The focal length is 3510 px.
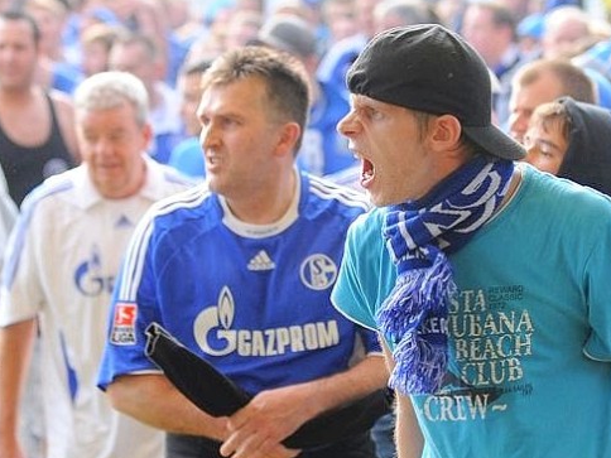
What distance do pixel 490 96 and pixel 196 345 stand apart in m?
2.24

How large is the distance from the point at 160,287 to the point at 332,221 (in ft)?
1.70

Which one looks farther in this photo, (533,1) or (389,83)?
(533,1)

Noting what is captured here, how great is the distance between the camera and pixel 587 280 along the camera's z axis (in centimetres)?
672

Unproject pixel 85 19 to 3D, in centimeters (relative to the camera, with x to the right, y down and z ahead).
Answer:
(-201, -191, 3216)

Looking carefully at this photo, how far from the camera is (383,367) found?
909 centimetres

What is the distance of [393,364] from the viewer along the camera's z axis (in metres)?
7.24

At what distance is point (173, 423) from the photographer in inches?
356

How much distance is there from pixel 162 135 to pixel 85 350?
9572mm

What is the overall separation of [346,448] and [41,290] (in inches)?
112

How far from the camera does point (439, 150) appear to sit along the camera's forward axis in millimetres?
6886

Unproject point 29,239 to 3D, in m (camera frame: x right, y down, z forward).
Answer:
(-0.93, 0.03, 11.87)

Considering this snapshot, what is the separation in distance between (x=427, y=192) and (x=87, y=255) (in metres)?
5.03

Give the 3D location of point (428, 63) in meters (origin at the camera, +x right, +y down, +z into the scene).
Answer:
(0.24, -0.32, 6.88)

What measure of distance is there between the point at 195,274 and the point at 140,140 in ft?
10.1

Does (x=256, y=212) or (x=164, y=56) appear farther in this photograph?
(x=164, y=56)

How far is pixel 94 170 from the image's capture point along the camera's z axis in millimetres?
12009

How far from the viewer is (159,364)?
28.8 ft

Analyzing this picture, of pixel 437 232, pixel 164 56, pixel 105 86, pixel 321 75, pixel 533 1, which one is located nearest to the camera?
pixel 437 232

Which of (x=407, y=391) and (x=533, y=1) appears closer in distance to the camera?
(x=407, y=391)

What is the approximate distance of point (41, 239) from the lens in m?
11.8

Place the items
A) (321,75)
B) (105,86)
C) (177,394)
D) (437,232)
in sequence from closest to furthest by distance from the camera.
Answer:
1. (437,232)
2. (177,394)
3. (105,86)
4. (321,75)

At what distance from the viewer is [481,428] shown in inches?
268
